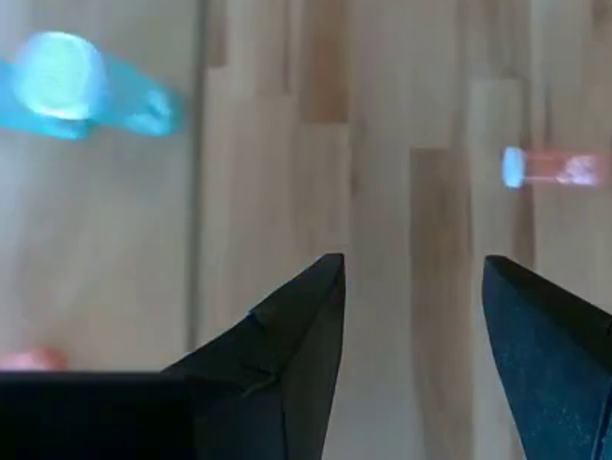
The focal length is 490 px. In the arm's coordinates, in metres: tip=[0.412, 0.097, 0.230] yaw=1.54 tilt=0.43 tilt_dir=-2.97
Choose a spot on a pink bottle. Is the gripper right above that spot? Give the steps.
Pink bottle: pixel (554, 167)
Spot straight below the gripper: (426, 246)
Offset right in the picture ≈ 0.090 m
Offset up in the picture ≈ 0.056 m
Picture right, in the arm's axes = (cos(yaw), sin(yaw)) = (cos(1.54), sin(1.54)) = (0.031, 1.000)
Picture up, in the arm's axes = (-sin(yaw), cos(yaw)) = (-1.000, 0.031)
Move = offset right × picture right + offset up × picture up = 0.090 × (0.031, 1.000) + 0.056 × (-1.000, 0.031) = (-0.053, 0.092) m
Target = tip + move = (0.412, 0.097) + (-0.053, 0.092) = (0.359, 0.189) m
Distance to move = √((-0.053)² + 0.092²) = 0.106 m
Lined up (within 0.02 m)? 0.106 ≥ 0.02, so no
